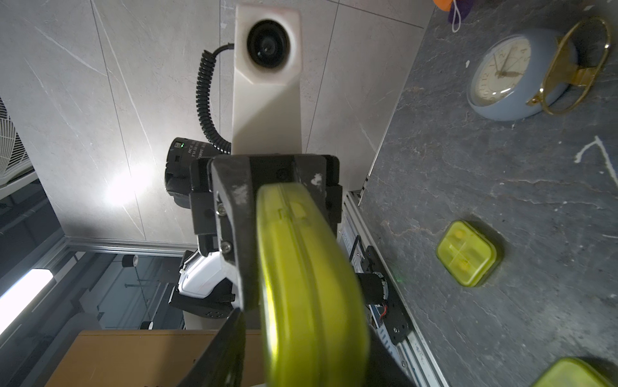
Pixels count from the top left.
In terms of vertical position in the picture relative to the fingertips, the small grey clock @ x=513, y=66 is further up.
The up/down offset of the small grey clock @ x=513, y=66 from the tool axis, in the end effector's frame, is 9.8 cm up.
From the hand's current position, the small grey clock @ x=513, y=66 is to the right.
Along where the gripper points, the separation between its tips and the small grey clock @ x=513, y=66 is 20.0 cm.
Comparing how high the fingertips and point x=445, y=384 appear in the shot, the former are higher.
